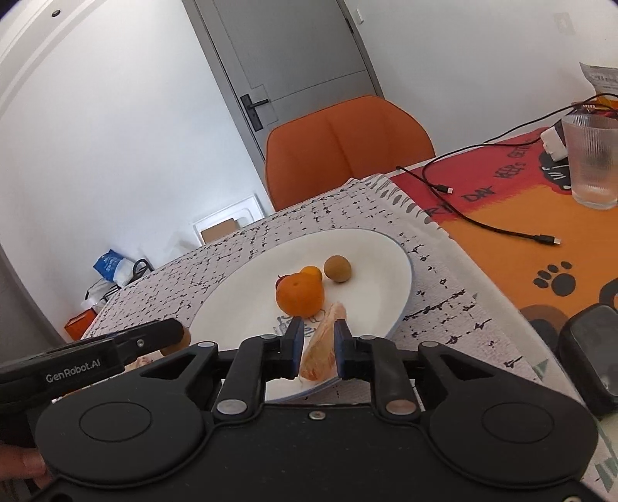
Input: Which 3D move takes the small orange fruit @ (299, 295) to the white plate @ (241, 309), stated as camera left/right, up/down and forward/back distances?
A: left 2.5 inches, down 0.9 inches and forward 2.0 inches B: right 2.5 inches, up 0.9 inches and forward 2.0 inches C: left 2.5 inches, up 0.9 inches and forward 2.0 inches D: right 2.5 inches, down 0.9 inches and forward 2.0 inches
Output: A
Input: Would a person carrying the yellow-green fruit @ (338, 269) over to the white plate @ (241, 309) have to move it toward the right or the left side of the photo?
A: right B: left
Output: B
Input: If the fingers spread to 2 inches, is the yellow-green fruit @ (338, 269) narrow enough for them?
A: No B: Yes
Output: B
